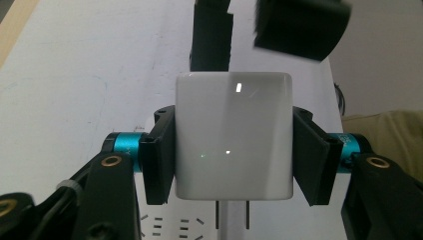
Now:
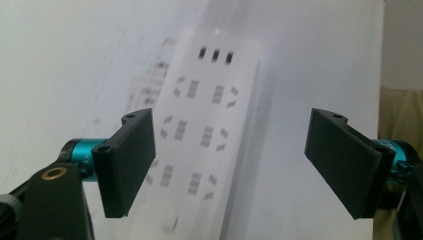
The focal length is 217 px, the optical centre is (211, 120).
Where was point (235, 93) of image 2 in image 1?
hidden
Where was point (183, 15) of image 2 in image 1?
[147, 100]
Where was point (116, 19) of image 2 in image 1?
[87, 116]
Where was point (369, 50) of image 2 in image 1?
[325, 100]
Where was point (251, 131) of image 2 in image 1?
[230, 206]
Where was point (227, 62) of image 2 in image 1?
hidden
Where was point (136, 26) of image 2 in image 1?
[106, 119]
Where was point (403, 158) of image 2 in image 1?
on the gripper
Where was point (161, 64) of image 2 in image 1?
hidden
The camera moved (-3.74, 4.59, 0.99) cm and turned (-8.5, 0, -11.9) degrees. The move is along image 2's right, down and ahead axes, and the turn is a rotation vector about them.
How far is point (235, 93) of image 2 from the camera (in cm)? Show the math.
Same point in image 1: hidden, so can't triangulate
Depth by eye ~ 20.6 cm
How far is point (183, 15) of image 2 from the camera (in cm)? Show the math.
Same point in image 1: (147, 100)
Lens distortion: small
With the camera's turn undone = (147, 100) rotated by (8.5, 0, 11.9) degrees = (154, 54)
Disparity in y = 54 - 15 = 39 px
Pixels from centre = 54 - 120 = -66 px
Depth = (focal length * move down - pixels from centre * move ahead) / disparity = (217 * 4.59 - (-66) * 0.99) / 39 = (996.03 - (-65.34)) / 39 = 1061.37 / 39 = 27.2 cm
